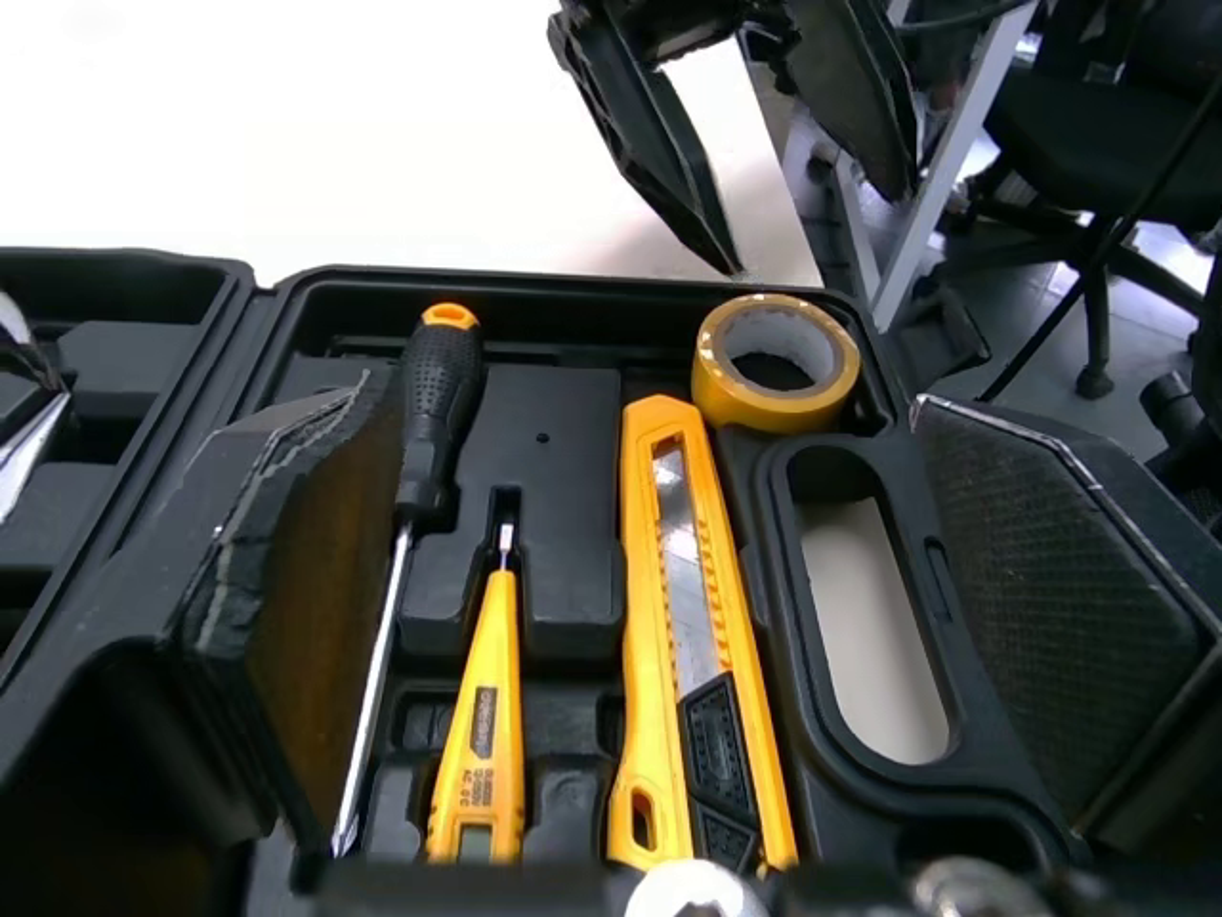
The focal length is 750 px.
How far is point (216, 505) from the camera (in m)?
0.062
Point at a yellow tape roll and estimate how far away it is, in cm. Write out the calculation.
Position in the image: (783, 325)
Endpoints: (697, 353), (858, 374)
Span in pixels = √((858 − 697)² + (374 − 353)²) = 162 px
Real span ≈ 4.6 cm
Depth = focal length × real span / span in pixels = 750 × 4.6 / 162 = 21.3 cm
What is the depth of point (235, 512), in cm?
6.1
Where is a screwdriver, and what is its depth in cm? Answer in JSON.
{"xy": [443, 373], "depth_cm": 21.6}
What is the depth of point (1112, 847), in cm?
6.6
